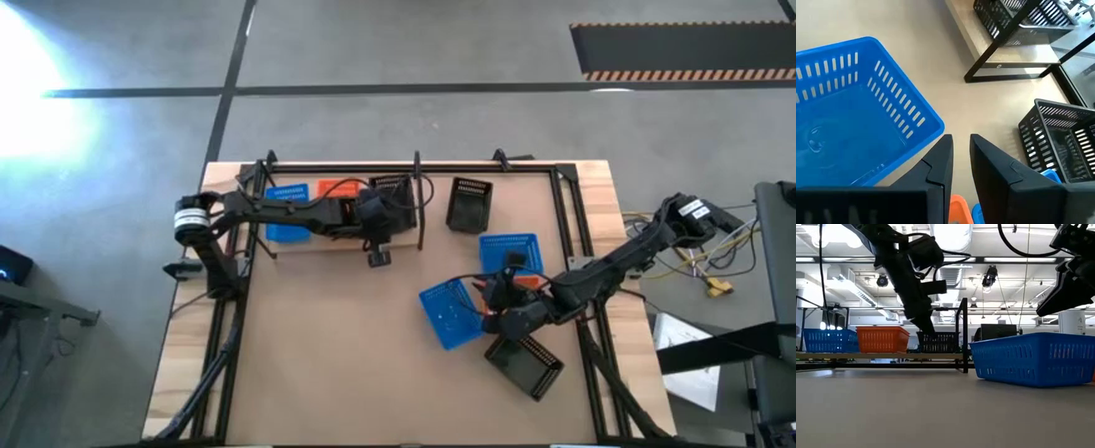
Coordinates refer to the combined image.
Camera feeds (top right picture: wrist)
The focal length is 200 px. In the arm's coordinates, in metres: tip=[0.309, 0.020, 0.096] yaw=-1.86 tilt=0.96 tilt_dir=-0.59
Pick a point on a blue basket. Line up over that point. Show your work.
Blue basket: pixel (829, 118)
Spot straight below the gripper: (915, 185)
Offset right in the picture ≈ -0.089 m
Offset up in the picture ≈ 0.054 m
Picture right, in the arm's axes = (cos(yaw), sin(yaw)) = (cos(-1.86), sin(-1.86)) = (-0.285, -0.958)
Picture up, in the arm's axes = (-sin(yaw), cos(yaw)) = (0.958, -0.285)
Move = offset right * picture right + offset up * picture up = -0.089 * (-0.285, -0.958) + 0.054 * (0.958, -0.285) = (0.077, 0.070) m
New position = tip + move = (0.309, 0.020) + (0.077, 0.070) = (0.386, 0.090) m
Distance to move = sqrt(0.077^2 + 0.070^2) = 0.104 m
Lined up already (within 0.02 m)? 0.104 >= 0.02, so no
